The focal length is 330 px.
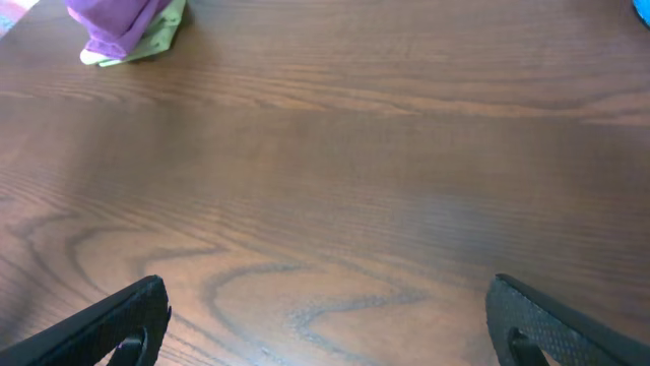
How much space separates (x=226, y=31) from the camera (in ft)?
1.690

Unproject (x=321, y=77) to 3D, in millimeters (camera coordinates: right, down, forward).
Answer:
(-1, -129, 409)

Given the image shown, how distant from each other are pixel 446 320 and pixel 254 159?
251 millimetres

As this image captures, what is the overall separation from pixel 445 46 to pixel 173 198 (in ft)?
1.183

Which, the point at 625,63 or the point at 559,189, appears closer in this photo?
the point at 559,189

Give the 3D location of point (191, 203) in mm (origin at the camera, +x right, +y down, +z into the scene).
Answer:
(-147, 25, 370)

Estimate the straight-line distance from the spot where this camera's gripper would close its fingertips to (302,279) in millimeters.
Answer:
207

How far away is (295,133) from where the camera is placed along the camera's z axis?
1.238 ft

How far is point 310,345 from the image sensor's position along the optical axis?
26.6 centimetres

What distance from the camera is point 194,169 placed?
393 mm

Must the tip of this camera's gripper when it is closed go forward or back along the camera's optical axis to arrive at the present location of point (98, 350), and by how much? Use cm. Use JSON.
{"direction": "back", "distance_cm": 2.4}

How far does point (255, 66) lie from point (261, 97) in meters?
0.061

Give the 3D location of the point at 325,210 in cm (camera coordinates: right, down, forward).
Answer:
(0.3, 2.9, 32.1)

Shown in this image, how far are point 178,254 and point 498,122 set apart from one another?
13.66 inches

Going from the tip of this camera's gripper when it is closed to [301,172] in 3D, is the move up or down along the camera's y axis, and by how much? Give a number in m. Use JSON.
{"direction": "up", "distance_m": 0.045}

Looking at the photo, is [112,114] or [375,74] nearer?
[375,74]

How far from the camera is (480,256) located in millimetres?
264

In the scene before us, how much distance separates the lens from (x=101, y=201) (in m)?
0.409

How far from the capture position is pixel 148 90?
0.494m

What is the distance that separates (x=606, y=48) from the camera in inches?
12.65

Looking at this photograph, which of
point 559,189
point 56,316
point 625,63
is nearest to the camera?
point 559,189

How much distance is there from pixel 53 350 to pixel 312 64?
40.9cm

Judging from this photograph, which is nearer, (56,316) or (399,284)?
(399,284)

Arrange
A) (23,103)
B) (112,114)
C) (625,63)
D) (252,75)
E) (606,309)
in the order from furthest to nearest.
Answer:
(23,103)
(112,114)
(252,75)
(625,63)
(606,309)

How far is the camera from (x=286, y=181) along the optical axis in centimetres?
35.0

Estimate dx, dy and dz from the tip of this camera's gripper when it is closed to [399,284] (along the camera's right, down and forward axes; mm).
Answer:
(64, 49, 176)

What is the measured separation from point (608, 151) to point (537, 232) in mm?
97
